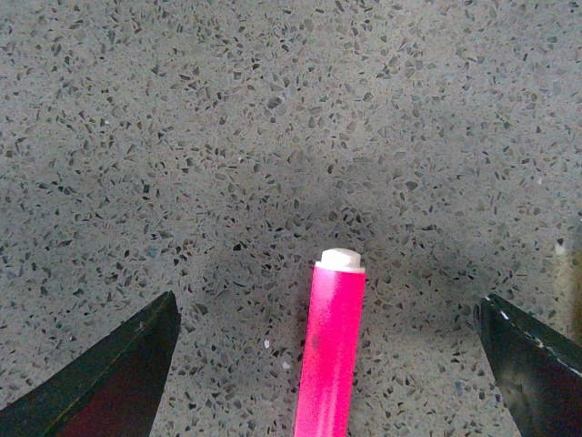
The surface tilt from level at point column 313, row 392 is 42°.
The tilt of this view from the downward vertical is 4°.
